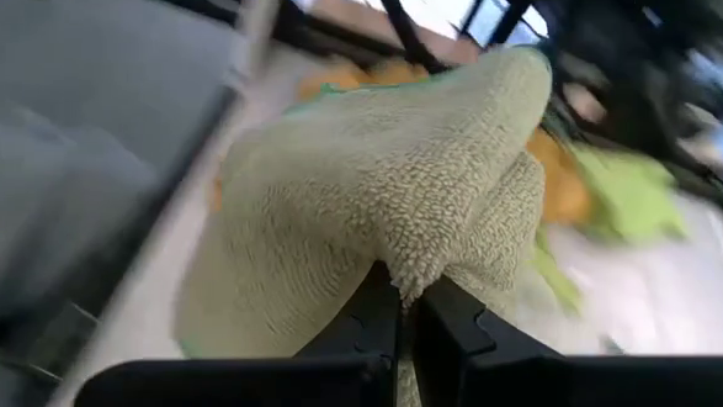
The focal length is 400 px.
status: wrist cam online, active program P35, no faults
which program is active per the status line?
Program P35

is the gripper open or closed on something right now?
It's closed, pinching a piece of fabric between its jaws.

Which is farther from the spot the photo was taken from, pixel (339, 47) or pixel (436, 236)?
pixel (339, 47)

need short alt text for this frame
A black gripper holds up a pale terry cloth with green edging, with blurry orange and lime-green cloths on a light surface behind it.

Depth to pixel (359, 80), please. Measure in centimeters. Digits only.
53.9

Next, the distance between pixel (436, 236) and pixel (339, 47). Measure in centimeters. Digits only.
52.5

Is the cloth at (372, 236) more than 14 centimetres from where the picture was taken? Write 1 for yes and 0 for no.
0

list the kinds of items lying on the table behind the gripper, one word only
Cloths

